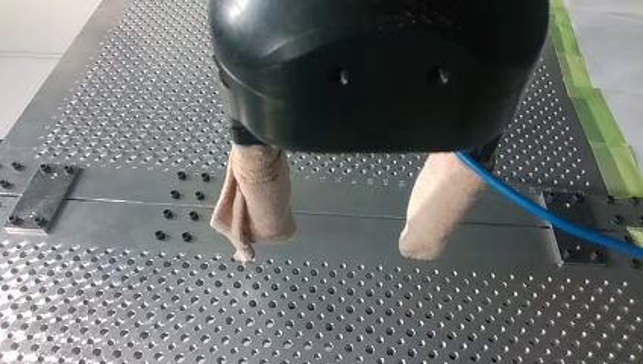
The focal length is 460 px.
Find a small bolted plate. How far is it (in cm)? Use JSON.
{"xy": [32, 217], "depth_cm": 53.2}
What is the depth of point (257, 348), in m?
0.444
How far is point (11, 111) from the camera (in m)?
1.615
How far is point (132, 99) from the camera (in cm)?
67.4
